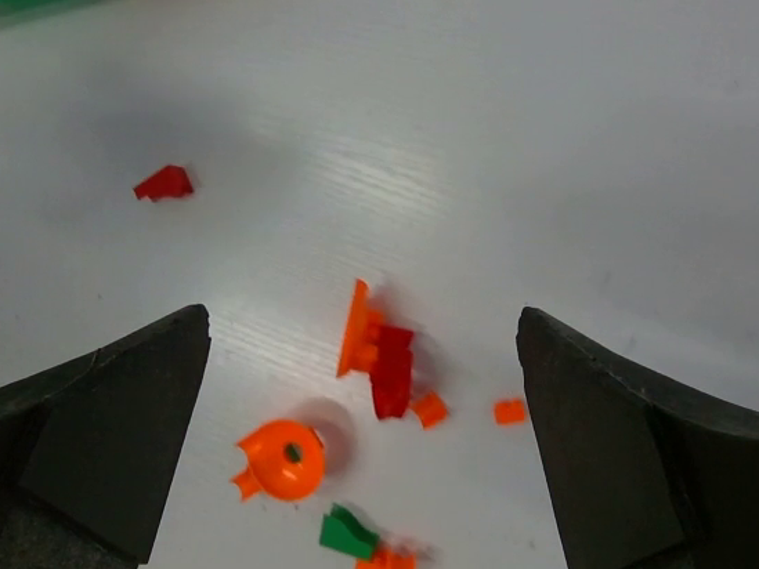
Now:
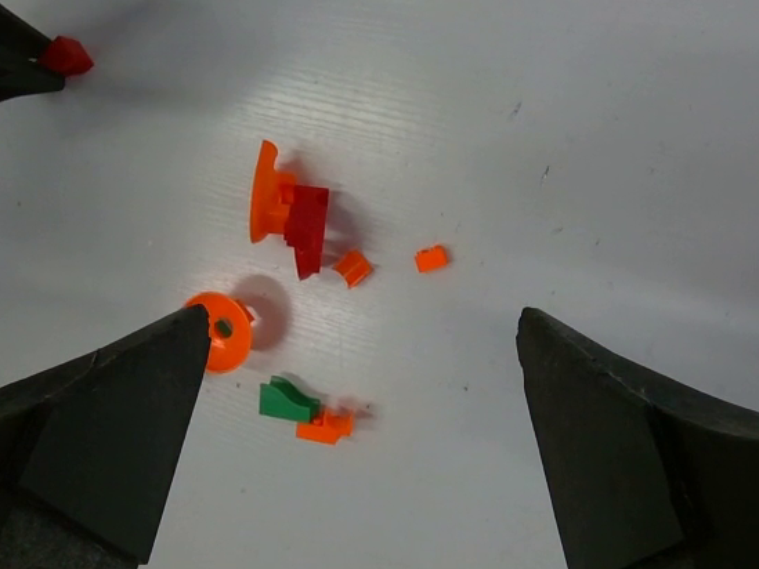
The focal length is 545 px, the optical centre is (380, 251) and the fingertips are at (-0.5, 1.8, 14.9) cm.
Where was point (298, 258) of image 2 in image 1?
[375, 392]
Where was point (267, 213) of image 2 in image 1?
[357, 353]
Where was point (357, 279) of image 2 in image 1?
[432, 422]
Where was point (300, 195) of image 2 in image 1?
[386, 334]
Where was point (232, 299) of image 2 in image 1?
[305, 425]
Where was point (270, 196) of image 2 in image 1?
[360, 336]
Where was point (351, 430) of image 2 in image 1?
out of view
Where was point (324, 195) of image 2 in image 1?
[408, 336]
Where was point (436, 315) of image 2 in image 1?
[509, 469]
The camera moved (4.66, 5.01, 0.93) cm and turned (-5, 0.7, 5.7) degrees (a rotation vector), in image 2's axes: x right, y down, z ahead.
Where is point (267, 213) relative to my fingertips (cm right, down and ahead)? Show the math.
In image 1: (357, 353)
Lens distortion: small
Without the rotation = (357, 353) rotated by (5, -0.7, -5.7) degrees = (358, 307)
Parallax in y = 307 - 213 = 94 px
Pixels from centre = 307 - 251 = 56 px
Depth = (focal length × move down - pixels from centre × move ahead) / parallax = (545 × 5.01 - 56 × 0.93) / 94 = (2730.45 - 52.08) / 94 = 2678.37 / 94 = 28.5 cm
Right of the camera = (x - centre x) × depth / focal length = (267 - 380) × 28.5 / 545 = -5.9 cm
Down from the camera = (y - centre y) × depth / focal length = (213 - 251) × 28.5 / 545 = -2.0 cm
Offset = (right, down, depth) - fingertips = (-5.9, -2.0, 28.5) - (-0.5, 1.8, 14.9) = (-5.4, -3.8, 13.6) cm
Between the fingers? no
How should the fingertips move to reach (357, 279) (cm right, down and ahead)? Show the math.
In image 1: (432, 422)
Lens distortion: small
Without the rotation = (432, 422) rotated by (5, -0.7, -5.7) degrees = (438, 365)
Parallax in y = 365 - 279 = 86 px
Pixels from centre = 365 - 251 = 114 px
Depth = (focal length × move down - pixels from centre × move ahead) / parallax = (545 × 5.01 - 114 × 0.93) / 86 = (2730.45 - 106.02) / 86 = 2624.43 / 86 = 30.5 cm
Right of the camera = (x - centre x) × depth / focal length = (357 - 380) × 30.5 / 545 = -1.3 cm
Down from the camera = (y - centre y) × depth / focal length = (279 - 251) × 30.5 / 545 = 1.6 cm
Offset = (right, down, depth) - fingertips = (-1.3, 1.6, 30.5) - (-0.5, 1.8, 14.9) = (-0.8, -0.2, 15.6) cm
Between the fingers? no
